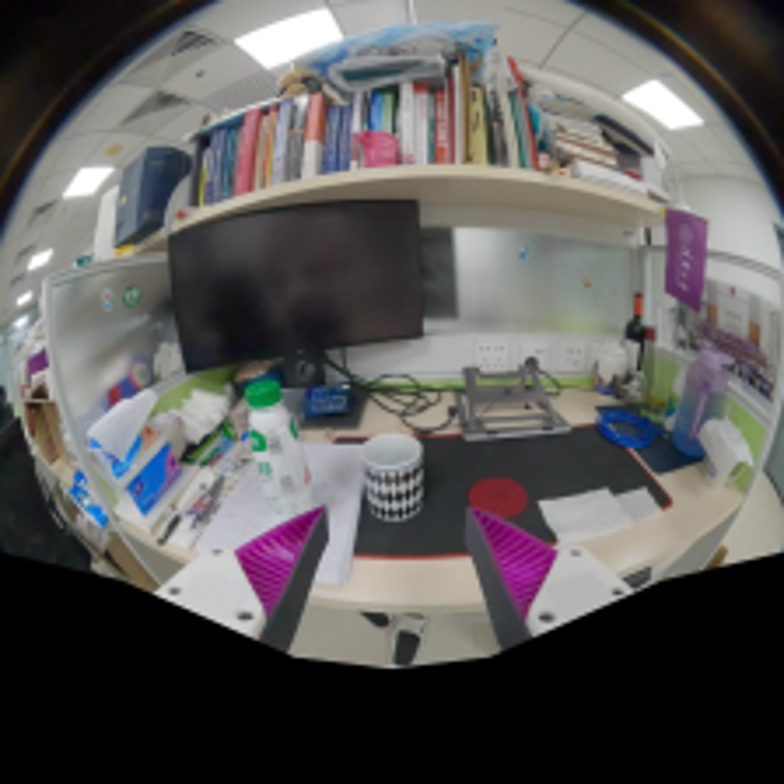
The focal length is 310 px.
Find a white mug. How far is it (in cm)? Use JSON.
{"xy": [390, 495], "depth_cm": 36.8}
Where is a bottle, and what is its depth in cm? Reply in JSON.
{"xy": [274, 446], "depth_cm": 32.3}
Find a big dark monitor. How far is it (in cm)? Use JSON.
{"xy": [337, 274], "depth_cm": 60.3}
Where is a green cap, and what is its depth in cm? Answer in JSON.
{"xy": [260, 393], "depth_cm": 30.9}
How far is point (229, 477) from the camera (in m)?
0.472
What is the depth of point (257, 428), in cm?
31.5
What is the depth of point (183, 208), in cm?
43.8
